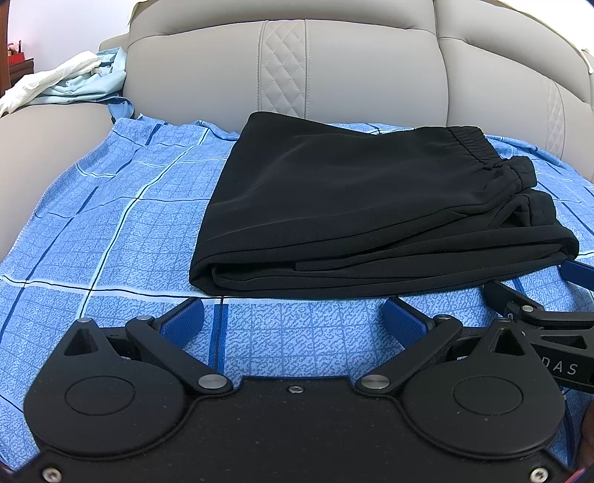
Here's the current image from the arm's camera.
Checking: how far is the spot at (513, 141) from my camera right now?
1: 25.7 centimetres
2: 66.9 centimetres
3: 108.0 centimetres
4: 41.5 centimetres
4
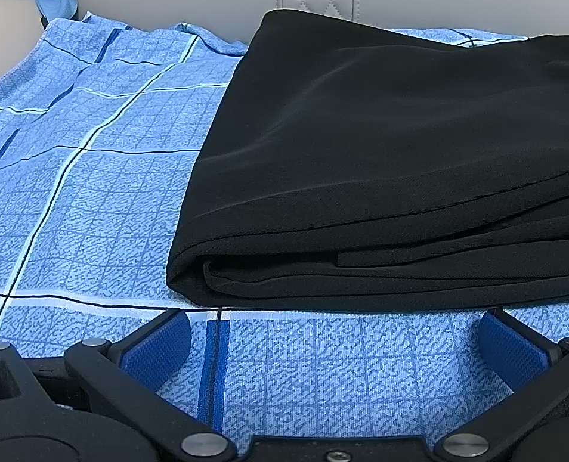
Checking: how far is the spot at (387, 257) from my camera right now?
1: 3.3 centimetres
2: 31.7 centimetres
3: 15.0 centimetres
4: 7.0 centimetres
3
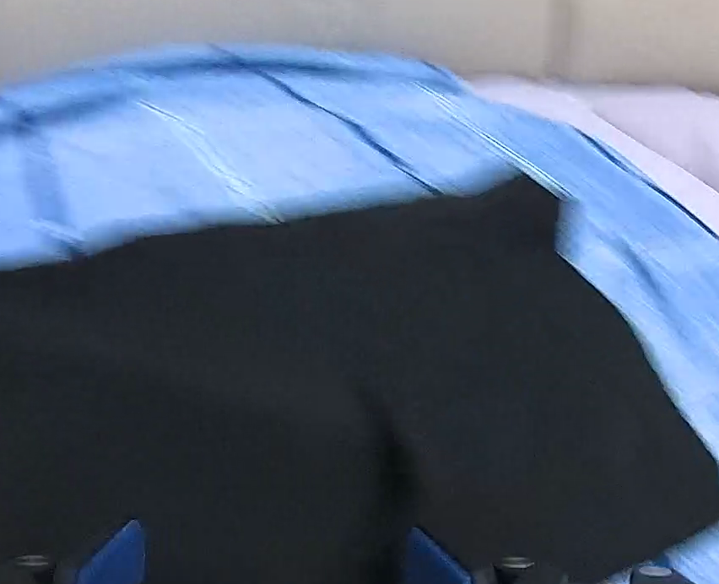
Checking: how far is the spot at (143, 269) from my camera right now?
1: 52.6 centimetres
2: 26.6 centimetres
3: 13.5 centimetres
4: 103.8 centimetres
2
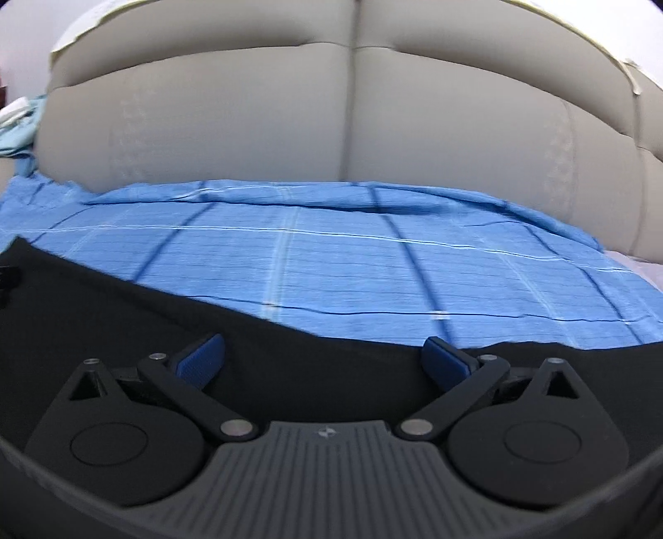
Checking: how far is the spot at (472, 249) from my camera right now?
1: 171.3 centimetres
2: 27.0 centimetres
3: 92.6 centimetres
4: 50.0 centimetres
2
